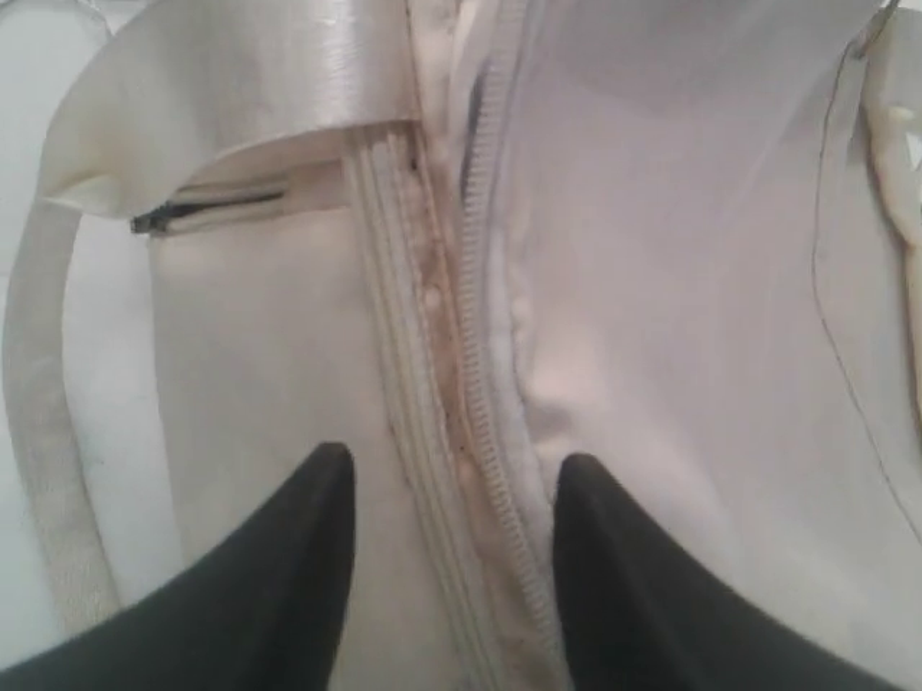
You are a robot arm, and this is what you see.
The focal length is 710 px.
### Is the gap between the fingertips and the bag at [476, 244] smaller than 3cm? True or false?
False.

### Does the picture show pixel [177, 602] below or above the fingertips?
Below.

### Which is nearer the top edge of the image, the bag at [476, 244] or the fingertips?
The bag at [476, 244].

